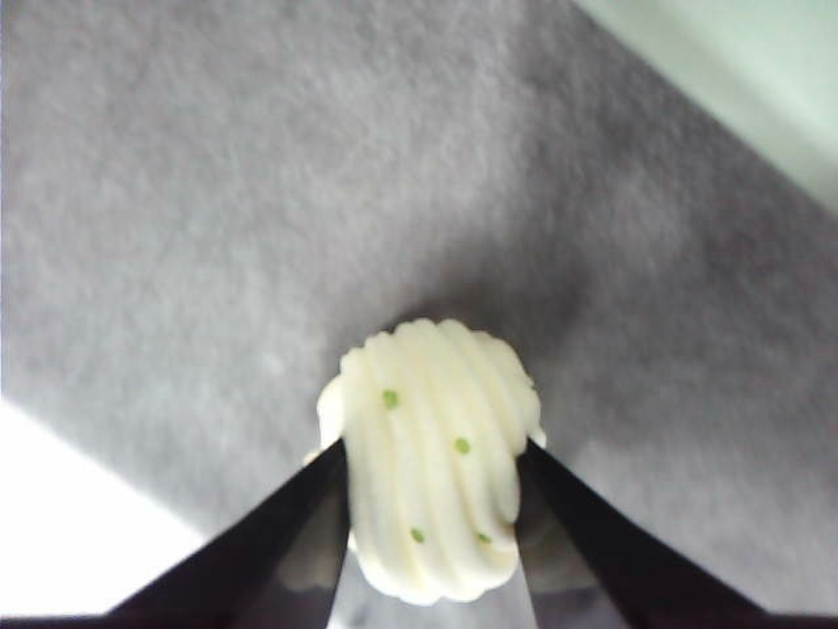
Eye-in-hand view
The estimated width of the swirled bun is 4 centimetres.
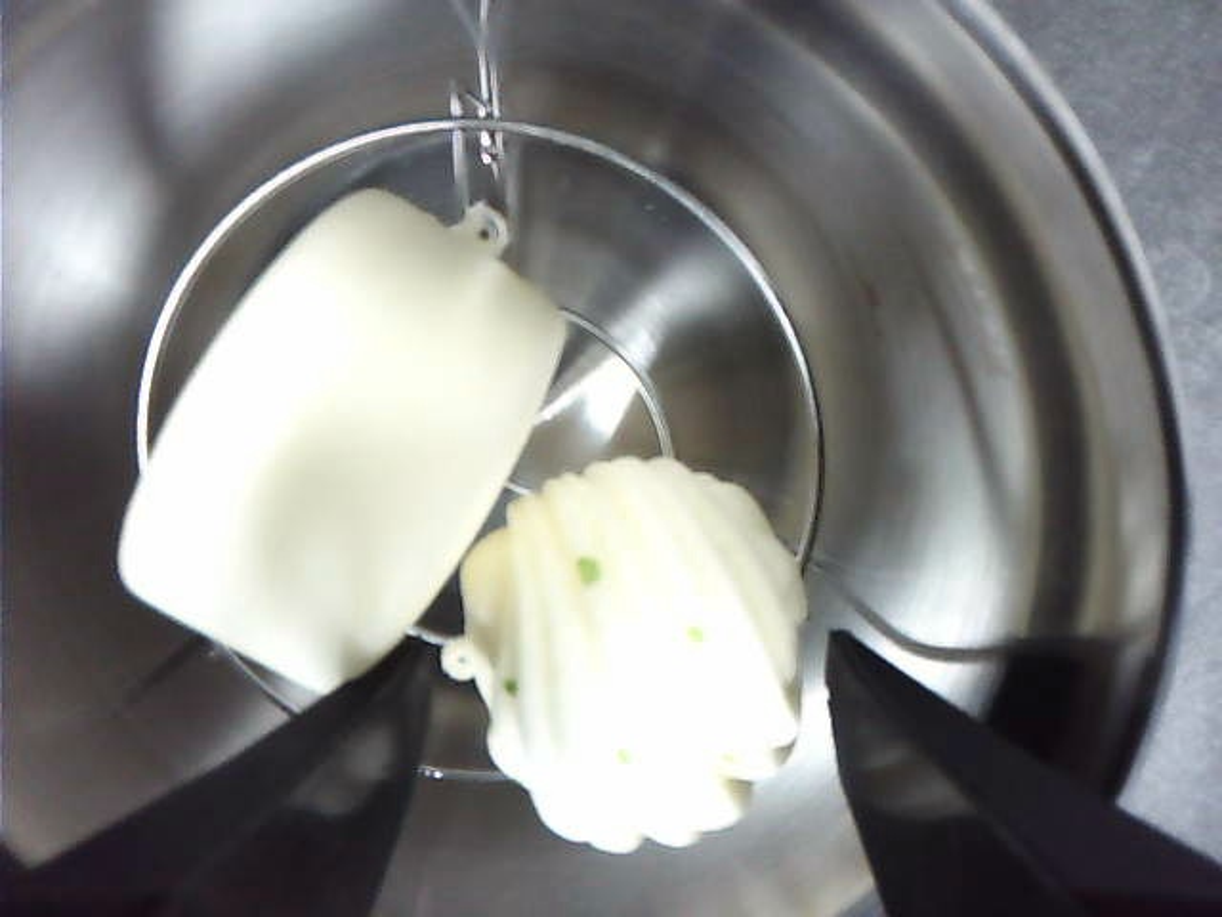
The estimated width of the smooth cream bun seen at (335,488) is 4 centimetres.
